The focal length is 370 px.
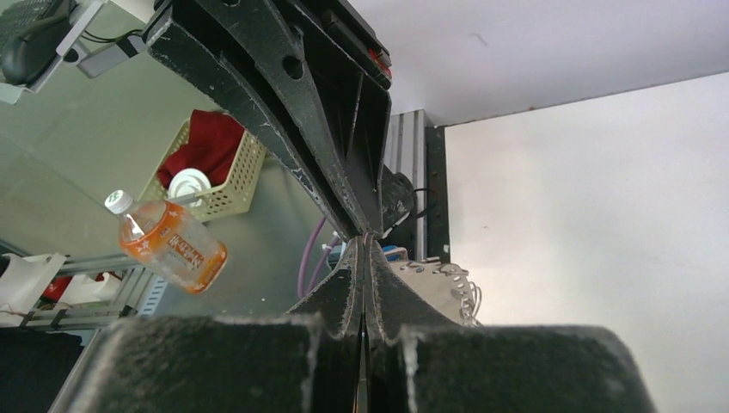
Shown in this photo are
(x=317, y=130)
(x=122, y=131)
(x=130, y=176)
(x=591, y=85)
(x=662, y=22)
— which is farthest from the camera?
(x=130, y=176)

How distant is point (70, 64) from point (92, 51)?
0.04 metres

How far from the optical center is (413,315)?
0.252 ft

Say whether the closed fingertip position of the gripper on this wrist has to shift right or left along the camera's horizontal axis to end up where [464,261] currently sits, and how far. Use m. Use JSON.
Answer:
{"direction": "right", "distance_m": 0.132}

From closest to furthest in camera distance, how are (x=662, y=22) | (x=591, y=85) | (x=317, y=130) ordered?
(x=317, y=130)
(x=662, y=22)
(x=591, y=85)

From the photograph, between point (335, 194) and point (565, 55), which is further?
point (565, 55)

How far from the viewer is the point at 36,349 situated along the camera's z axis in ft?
2.17

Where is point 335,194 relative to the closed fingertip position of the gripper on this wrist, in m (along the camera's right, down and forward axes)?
(-0.012, -0.022, 0.015)

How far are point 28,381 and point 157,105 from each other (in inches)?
26.19

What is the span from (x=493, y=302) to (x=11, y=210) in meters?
1.80

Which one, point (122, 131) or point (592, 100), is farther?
point (122, 131)

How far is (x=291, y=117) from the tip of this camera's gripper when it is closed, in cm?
6.3

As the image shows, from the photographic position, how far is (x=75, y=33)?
441mm

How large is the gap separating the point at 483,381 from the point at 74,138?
58.18 inches

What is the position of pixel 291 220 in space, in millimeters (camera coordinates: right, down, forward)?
(-133, 25, 653)

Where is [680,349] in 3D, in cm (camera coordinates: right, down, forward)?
(30.6, 14.0, 35.9)

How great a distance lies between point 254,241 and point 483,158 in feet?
1.36

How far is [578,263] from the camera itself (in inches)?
17.49

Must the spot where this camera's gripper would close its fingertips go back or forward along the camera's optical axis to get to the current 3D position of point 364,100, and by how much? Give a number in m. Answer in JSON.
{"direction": "forward", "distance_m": 0.039}

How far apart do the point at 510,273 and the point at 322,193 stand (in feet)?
1.22

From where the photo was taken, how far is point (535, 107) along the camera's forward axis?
69.0 centimetres

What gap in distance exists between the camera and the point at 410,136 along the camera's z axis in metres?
0.69

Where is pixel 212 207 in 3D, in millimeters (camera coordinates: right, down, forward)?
(-290, 2, 693)

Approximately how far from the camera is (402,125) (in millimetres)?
717

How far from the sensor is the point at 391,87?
2.280 feet

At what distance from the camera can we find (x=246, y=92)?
0.505 feet

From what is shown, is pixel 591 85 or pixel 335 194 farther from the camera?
pixel 591 85
